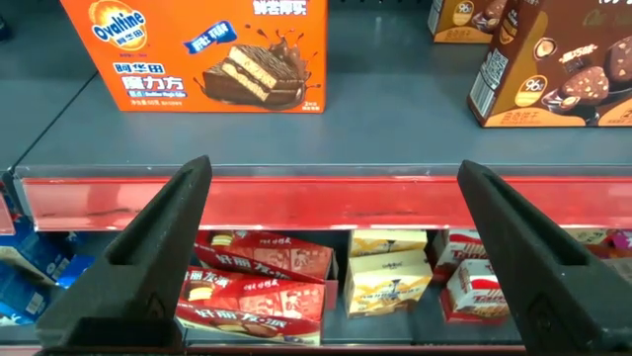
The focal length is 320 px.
[request] I want to know how far point (19, 274) is from the camera. Measure in centimeters. Format: JSON
[reply] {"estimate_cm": 55.5}
[request] Distance from point (578, 163) to point (60, 188)? Measure in centimeters. Format: JSON
[reply] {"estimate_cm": 38.6}
[request] Ranking point (578, 163) and point (63, 77) by distance from the camera, which comes out farther? Format: JSON
[reply] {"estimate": "point (63, 77)"}
[request] In terms of distance to the camera, which is greater: point (40, 152) or point (227, 311)? Format: JSON
[reply] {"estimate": "point (227, 311)"}
[request] How far is point (19, 274) from point (40, 152)? Measure in centimeters. Format: JSON
[reply] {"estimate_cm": 44.9}
[request] Check whether the distance from the camera to point (238, 49) is below 14 cm. Format: JSON
[reply] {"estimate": false}
[request] Along the viewing direction, how far away is point (60, 188)? Measure in centimeters. Format: JSON
[reply] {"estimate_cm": 24.0}
